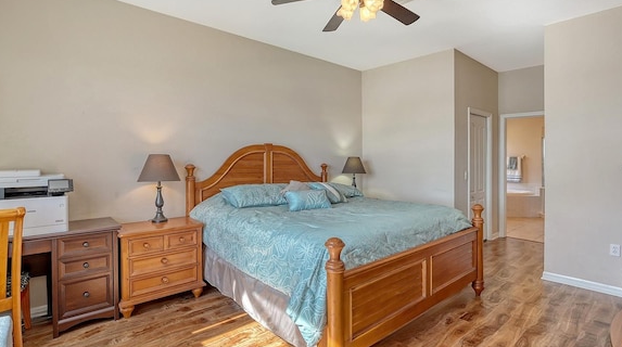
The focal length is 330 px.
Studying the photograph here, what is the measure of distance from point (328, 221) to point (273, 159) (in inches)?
68.2

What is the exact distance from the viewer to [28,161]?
8.57 feet

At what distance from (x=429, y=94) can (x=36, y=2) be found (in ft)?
14.2

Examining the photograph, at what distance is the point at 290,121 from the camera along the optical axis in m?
4.38

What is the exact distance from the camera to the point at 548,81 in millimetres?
3560

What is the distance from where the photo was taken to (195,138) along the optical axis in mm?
3528

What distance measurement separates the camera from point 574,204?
3453 mm

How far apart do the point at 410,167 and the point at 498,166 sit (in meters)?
1.85

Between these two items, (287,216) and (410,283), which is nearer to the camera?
(410,283)

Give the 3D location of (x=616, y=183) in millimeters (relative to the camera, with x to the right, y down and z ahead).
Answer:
(2948, 98, 3197)

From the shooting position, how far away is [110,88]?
297 centimetres

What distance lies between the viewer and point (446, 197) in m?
4.40

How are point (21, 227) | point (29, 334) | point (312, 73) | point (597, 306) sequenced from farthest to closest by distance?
point (312, 73)
point (597, 306)
point (29, 334)
point (21, 227)

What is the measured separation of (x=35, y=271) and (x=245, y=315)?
1.73 metres

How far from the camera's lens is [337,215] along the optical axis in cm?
292

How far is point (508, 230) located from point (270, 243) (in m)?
5.57

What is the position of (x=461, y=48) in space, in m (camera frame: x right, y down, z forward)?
(1.96, -1.63, 4.25)

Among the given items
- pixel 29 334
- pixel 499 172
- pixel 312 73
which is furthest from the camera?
pixel 499 172

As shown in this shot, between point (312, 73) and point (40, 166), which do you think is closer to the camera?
point (40, 166)

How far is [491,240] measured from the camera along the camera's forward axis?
17.6ft

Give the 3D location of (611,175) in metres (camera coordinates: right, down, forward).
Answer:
(2.92, 0.01, 3.21)

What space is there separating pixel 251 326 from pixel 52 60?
2738 millimetres
